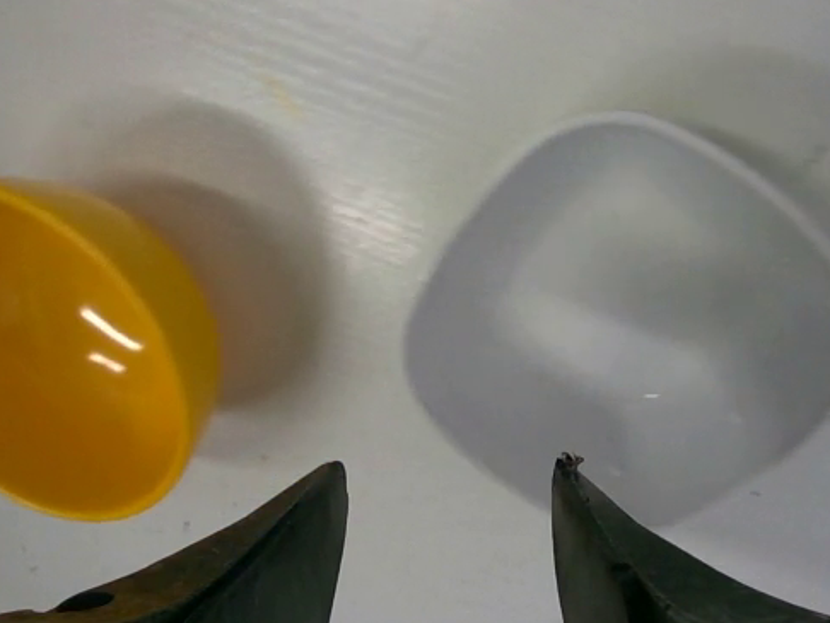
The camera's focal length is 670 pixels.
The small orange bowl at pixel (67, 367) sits 16.7 centimetres from the gripper's fingertips.
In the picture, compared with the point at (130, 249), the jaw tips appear lower.
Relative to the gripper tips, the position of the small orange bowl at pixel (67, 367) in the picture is higher.
